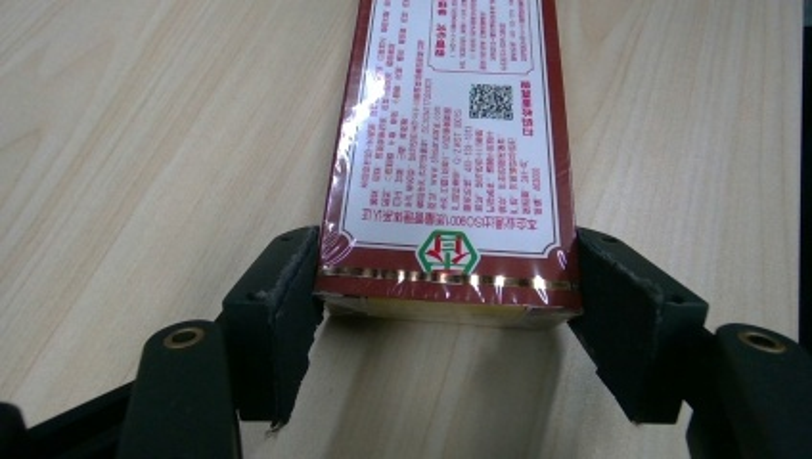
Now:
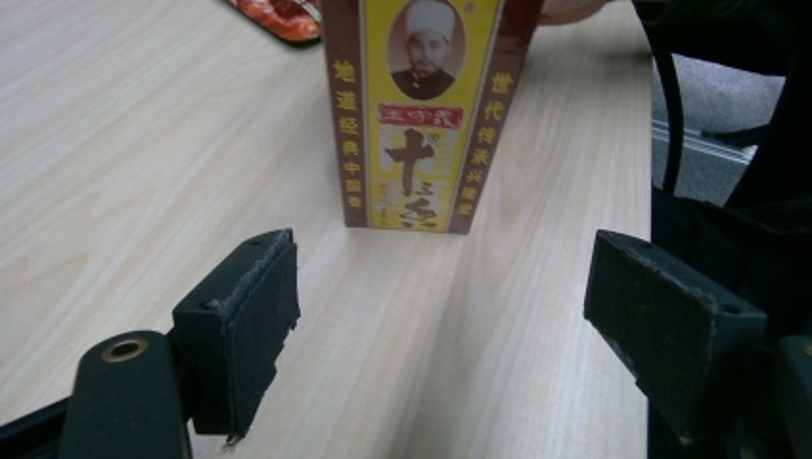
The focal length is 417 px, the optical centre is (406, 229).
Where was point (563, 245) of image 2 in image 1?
[673, 76]
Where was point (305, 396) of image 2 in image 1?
hidden
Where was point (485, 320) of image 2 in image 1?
hidden
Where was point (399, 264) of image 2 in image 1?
hidden
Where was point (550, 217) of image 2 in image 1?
[652, 38]
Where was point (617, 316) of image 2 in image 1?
on the gripper
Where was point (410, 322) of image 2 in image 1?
hidden
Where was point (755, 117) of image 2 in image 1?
out of view
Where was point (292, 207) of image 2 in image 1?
[295, 49]
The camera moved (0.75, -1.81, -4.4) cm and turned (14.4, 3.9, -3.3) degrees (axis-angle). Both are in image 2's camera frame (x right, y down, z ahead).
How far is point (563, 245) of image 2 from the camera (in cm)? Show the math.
In image 1: (673, 76)
Lens distortion: small
Corrected for the turn = (673, 76) rotated by (-14.4, -3.9, 3.3) degrees = (627, 204)
Parallax in x = 627 − 563 = 64 px
Pixels from centre = 627 − 406 = 221 px
Depth = (focal length × move right − pixels from centre × move ahead) ÷ parallax = (417 × 0.75 − 221 × (-4.4)) ÷ 64 = (312.75 − (-972.4)) ÷ 64 = 1285.15 ÷ 64 = 20.1 cm
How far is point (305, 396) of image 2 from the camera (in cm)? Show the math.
In image 1: hidden, so can't triangulate
Depth ≈ 15.3 cm
